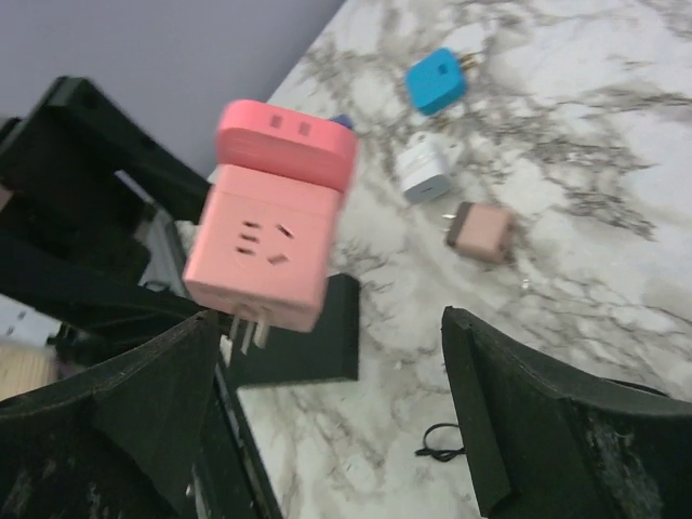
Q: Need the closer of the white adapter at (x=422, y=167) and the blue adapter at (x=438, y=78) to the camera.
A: the white adapter
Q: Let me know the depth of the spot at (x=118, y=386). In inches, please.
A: roughly 3.3 inches
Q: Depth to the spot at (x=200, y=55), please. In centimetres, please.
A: roughly 63.6 centimetres
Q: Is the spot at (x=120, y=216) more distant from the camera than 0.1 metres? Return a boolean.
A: true
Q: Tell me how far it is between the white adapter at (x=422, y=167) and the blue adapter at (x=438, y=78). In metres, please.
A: roughly 0.126 metres
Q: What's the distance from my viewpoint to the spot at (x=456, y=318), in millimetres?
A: roughly 130 millimetres
